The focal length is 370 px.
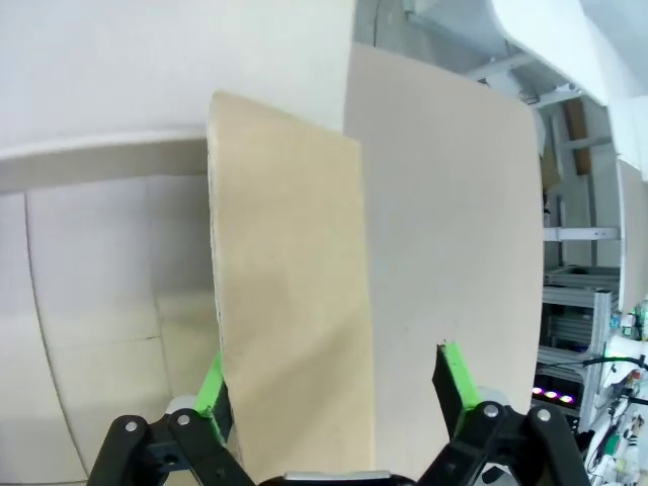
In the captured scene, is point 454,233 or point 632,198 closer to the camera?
point 454,233

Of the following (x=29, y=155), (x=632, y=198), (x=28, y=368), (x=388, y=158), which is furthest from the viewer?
(x=632, y=198)

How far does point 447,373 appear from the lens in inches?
4.94

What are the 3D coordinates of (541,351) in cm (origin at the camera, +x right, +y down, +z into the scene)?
(91.6, 42.3, 133.5)

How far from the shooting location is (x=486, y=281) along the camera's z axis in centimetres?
44.5

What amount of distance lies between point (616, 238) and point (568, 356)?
0.502 m

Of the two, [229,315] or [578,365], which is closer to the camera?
[229,315]

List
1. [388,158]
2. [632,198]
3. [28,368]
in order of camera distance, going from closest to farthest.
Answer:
[28,368] < [388,158] < [632,198]

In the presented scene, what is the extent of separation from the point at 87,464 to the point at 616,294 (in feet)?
5.299

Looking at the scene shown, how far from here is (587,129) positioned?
2081 mm

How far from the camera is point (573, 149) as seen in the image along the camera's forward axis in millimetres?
2073

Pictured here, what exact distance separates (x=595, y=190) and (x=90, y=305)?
9.512ft

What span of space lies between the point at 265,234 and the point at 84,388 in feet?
0.695

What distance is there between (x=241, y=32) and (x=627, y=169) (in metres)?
1.480

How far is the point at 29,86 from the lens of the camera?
125 mm

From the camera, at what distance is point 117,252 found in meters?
0.247

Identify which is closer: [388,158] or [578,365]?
[388,158]

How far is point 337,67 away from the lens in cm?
20.0

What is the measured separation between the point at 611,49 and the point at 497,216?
1463 mm

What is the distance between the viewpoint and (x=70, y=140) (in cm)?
14.9

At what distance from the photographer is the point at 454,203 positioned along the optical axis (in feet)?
1.347

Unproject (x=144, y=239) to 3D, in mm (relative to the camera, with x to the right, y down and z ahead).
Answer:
(-137, -10, 256)

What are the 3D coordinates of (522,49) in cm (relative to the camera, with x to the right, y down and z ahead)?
(35.9, -36.9, 52.7)
